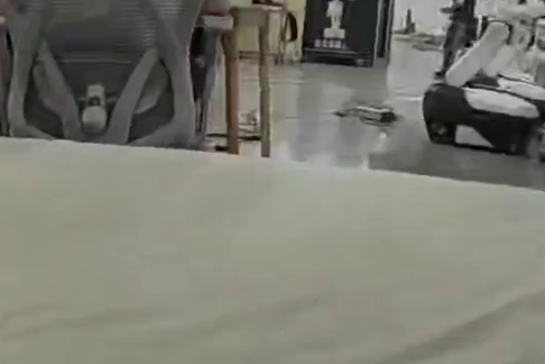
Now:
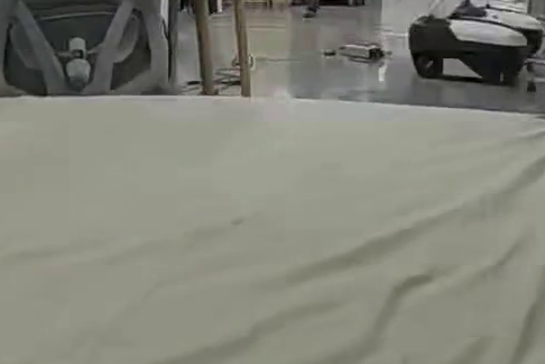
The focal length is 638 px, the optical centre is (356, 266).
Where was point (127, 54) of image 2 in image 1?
[150, 105]
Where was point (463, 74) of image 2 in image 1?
[475, 142]
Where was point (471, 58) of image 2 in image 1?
[484, 127]
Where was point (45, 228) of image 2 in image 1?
[111, 288]
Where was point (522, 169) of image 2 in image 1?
out of view
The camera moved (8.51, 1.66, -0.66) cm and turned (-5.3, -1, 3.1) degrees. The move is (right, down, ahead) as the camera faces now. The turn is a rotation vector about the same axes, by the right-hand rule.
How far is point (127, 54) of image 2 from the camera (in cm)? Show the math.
In image 1: (150, 105)
Lens distortion: too large to triangulate
Estimated depth ~ 142.3 cm
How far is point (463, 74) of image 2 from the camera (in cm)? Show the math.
In image 1: (475, 142)
Lens distortion: too large to triangulate
Estimated depth ~ 371.7 cm
